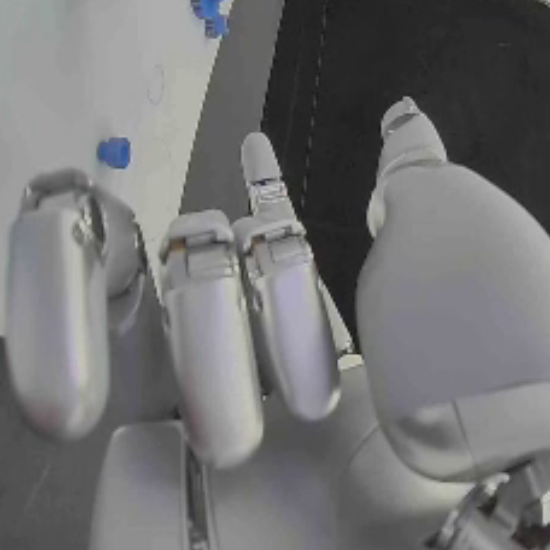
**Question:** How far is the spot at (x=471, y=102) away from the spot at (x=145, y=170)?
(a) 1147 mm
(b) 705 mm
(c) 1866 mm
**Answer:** (a)

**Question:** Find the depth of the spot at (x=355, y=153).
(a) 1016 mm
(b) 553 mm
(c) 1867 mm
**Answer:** (a)

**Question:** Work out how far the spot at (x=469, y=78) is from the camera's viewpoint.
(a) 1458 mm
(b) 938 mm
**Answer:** (b)

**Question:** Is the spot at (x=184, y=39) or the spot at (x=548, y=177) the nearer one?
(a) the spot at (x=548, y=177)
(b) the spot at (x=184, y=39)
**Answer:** (b)

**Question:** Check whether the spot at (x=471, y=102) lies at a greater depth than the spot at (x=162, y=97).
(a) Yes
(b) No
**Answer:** (a)

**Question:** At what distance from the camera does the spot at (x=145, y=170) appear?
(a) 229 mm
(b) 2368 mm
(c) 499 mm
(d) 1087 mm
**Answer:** (a)

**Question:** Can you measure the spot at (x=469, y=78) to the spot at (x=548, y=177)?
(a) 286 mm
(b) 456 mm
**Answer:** (b)

